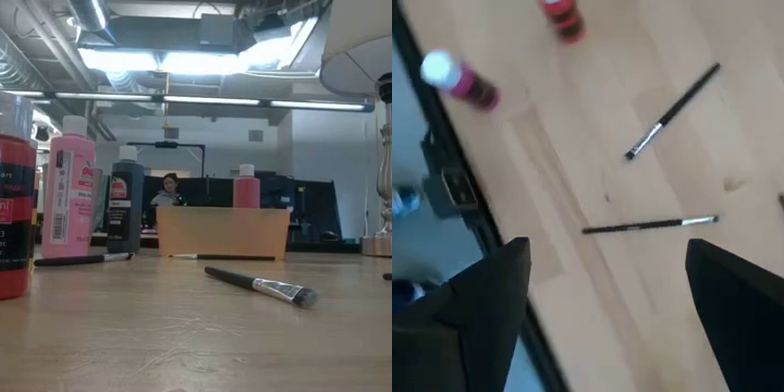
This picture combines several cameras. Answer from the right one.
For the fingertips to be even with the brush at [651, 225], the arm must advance 23.5 centimeters.
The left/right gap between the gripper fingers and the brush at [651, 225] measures 6.4 centimeters right.
